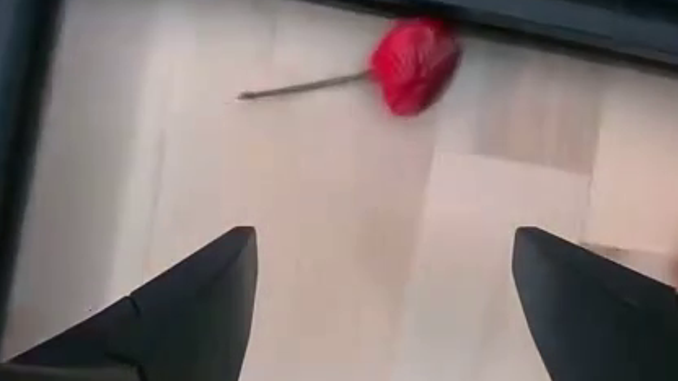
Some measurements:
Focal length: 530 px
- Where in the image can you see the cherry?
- column 414, row 62
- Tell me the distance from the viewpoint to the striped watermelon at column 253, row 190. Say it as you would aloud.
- Not in this picture
